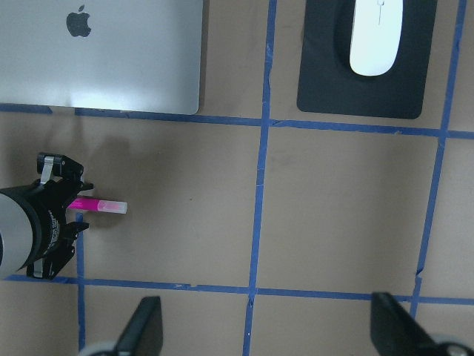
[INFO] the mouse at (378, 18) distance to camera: 41 centimetres.
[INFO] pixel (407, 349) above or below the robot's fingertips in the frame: Below.
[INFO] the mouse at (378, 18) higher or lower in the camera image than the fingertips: Higher.
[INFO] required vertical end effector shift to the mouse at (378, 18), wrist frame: 22 centimetres up.
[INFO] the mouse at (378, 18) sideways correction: 15 centimetres to the right.
